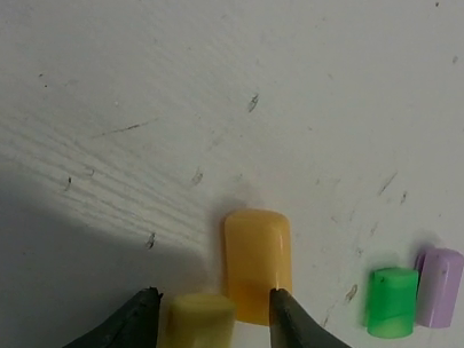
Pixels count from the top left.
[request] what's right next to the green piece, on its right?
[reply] A purple piece is right next to it.
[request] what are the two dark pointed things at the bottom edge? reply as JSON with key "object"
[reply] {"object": "gripper fingers"}
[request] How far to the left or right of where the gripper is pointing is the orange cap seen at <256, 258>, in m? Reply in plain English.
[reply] 0.012m to the right, approximately.
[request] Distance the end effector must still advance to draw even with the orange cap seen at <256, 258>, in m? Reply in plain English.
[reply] 0.012m forward.
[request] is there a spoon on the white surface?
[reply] No, there's no spoon in view.
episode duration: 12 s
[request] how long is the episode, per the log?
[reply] The episode is 12 s long.
